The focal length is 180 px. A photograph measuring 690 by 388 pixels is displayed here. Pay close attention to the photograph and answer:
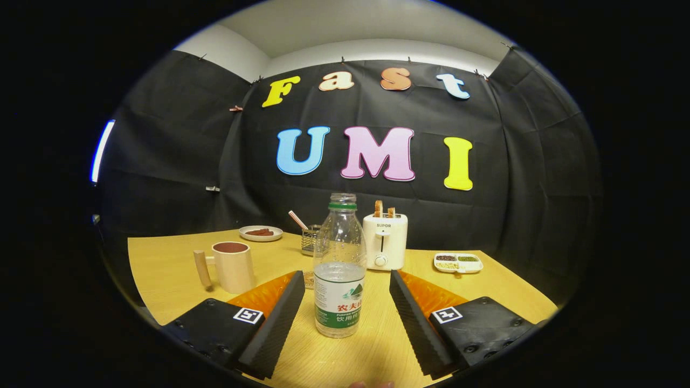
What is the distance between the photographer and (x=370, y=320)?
8.21 inches

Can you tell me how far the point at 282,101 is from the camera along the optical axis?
38.63 inches

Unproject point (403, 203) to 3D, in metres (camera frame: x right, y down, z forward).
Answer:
(0.238, 0.013, 0.754)

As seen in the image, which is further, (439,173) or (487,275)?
(439,173)

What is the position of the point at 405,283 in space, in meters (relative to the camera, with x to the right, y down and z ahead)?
(0.042, 0.070, 0.114)

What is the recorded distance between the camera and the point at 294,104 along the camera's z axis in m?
0.948

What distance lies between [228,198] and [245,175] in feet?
0.732

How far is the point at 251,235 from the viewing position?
0.612m

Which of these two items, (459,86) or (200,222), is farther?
(200,222)

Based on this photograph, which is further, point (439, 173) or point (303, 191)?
point (303, 191)

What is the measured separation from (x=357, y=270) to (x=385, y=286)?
0.223 metres

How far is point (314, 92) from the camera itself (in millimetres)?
917

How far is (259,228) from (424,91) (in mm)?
1215

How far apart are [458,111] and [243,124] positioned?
4.770ft

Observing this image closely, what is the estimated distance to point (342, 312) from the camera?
6.20 inches

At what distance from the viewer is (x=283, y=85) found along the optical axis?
39.48 inches

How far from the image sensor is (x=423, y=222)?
72.8cm
